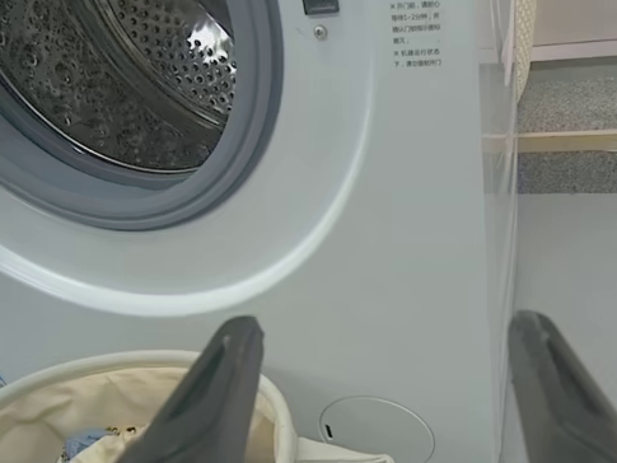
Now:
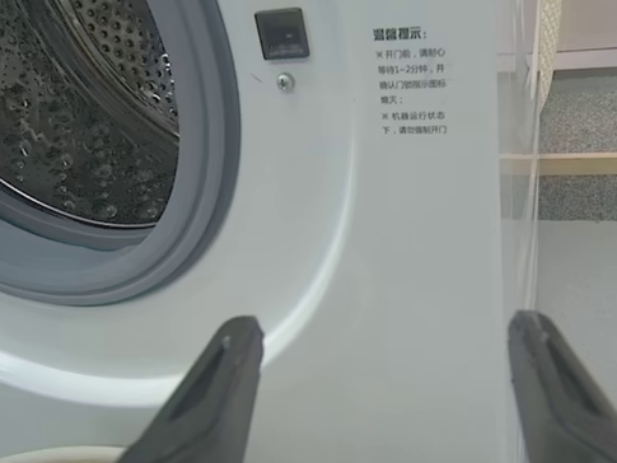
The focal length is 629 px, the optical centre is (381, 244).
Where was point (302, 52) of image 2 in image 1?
[333, 8]
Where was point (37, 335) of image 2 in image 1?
[99, 259]
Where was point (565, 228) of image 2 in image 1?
[543, 199]
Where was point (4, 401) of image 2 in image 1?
[66, 320]
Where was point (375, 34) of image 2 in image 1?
out of view
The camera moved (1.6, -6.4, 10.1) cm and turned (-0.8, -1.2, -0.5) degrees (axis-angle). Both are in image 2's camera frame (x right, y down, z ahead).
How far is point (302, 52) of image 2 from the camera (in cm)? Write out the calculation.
Same point in image 1: (333, 8)
Lens distortion: small
Corrected for the turn = (333, 8) rotated by (0.8, 1.2, 0.5) degrees = (348, -2)
Disparity in y = -2 - 52 = -54 px
Pixels from centre = -2 - 244 = -246 px
Depth = (focal length * move down - pixels from centre * move ahead) / disparity = (629 * (-6.4) - (-246) * 10.1) / (-54) = (-4025.6 - (-2484.6)) / (-54) = -1541 / (-54) = 28.5 cm
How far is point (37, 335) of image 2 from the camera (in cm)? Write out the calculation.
Same point in image 1: (99, 259)
Lens distortion: small
Corrected for the turn = (99, 259) rotated by (0.8, 1.2, 0.5) degrees = (115, 248)
Disparity in y = 248 - 335 = -87 px
Pixels from centre = 248 - 244 = 4 px
Depth = (focal length * move down - pixels from centre * move ahead) / disparity = (629 * (-6.4) - 4 * 10.1) / (-87) = (-4025.6 - 40.4) / (-87) = -4066 / (-87) = 46.7 cm
